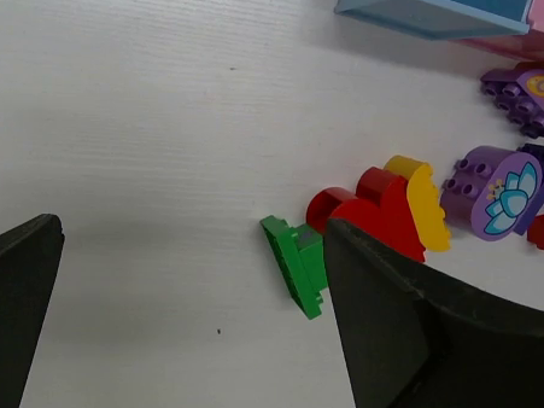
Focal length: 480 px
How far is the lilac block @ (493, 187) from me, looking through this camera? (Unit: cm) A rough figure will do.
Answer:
31 centimetres
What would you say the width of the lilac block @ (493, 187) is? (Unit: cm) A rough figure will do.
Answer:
5 centimetres
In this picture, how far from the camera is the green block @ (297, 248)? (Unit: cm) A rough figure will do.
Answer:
29 centimetres
